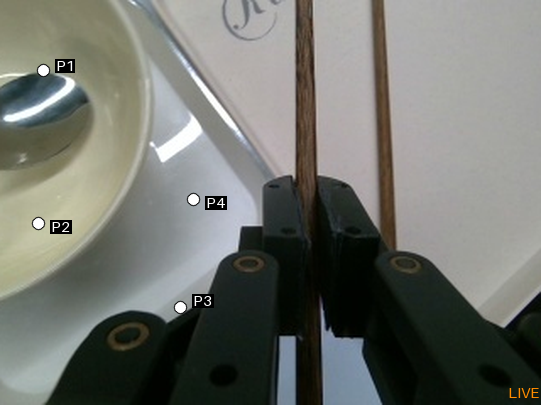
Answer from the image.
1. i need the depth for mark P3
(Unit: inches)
7 inches
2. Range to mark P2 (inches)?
6 inches
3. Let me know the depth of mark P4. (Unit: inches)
7 inches
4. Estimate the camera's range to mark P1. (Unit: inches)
6 inches
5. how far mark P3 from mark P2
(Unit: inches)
3 inches
